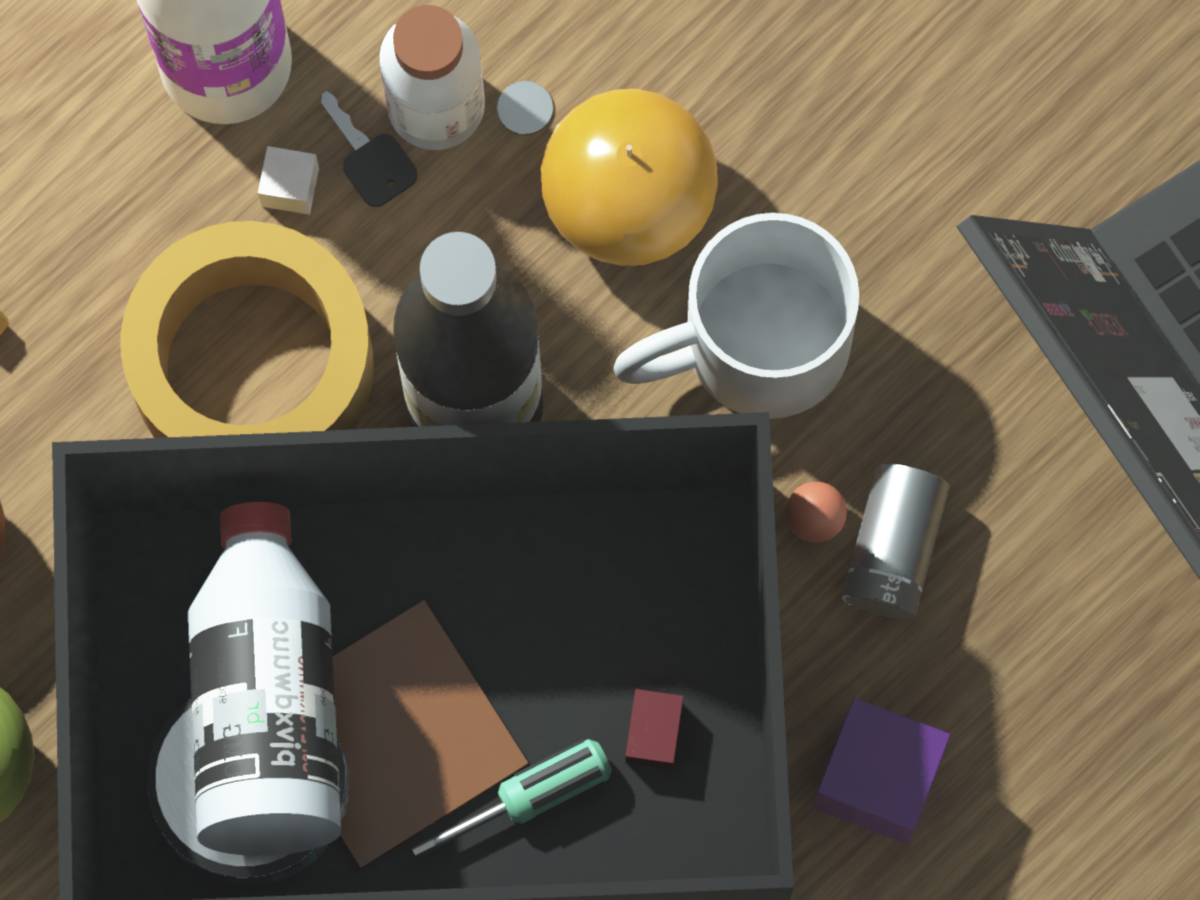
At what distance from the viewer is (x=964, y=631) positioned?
2136 millimetres

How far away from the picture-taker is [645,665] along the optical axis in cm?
213.0

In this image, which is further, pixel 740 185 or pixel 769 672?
pixel 740 185

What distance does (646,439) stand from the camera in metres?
2.05

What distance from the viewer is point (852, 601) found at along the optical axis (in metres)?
2.12

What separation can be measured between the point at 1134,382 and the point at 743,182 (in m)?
0.23

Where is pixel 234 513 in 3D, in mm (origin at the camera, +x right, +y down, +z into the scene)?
(-156, 27, 2072)

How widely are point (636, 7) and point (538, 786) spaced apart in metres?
0.36

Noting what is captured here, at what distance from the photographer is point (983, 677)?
6.993ft

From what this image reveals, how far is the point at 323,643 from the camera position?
2.05 meters

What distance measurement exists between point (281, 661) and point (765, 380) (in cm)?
24.3

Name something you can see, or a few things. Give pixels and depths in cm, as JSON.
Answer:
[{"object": "block", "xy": [288, 180], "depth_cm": 216.2}]

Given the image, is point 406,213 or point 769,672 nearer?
point 769,672

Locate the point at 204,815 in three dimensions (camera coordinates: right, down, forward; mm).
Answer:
(-164, 152, 2020)

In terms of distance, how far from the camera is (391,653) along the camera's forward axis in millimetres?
2127

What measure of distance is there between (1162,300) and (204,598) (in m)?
0.45

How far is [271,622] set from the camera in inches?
80.18
